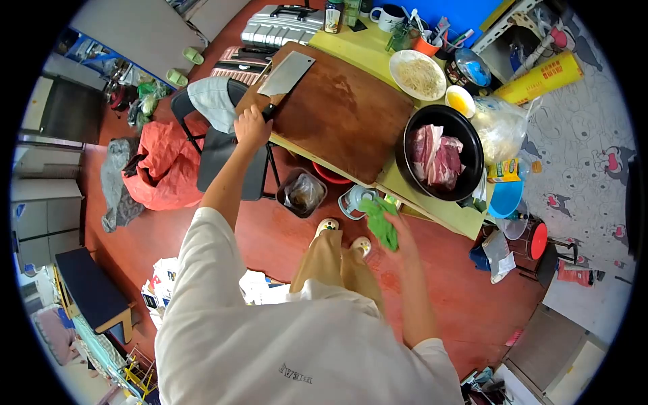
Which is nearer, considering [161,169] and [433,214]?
[433,214]

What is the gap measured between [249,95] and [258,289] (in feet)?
4.187

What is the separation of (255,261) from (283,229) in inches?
12.60

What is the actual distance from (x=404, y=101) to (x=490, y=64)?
45.3 centimetres

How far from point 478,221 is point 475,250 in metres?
1.024

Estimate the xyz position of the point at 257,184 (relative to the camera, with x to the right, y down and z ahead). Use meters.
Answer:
(-0.319, -0.110, 0.924)

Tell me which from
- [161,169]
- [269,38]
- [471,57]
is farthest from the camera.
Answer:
[161,169]

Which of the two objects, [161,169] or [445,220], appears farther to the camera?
[161,169]

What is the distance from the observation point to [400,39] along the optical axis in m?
0.515

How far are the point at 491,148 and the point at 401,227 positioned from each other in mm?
426

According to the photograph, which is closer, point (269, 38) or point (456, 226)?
point (456, 226)

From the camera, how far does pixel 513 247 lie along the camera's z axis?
1.105 m

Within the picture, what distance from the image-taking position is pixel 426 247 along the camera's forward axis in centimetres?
144.8

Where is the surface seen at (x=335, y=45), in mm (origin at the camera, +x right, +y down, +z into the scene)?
(31, -530, 523)

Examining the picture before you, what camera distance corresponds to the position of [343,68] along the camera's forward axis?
20.04 inches

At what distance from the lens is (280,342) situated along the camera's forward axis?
0.195 metres

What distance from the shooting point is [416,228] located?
1422mm

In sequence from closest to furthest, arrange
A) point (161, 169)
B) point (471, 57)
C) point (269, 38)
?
point (471, 57)
point (269, 38)
point (161, 169)

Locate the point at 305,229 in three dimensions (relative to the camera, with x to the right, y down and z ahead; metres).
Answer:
(-0.132, 0.134, 1.355)

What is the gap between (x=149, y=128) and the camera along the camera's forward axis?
94.0 centimetres

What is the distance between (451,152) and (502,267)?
1.355 metres

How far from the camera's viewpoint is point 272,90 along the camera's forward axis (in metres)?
0.502

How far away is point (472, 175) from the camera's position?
17.53 inches
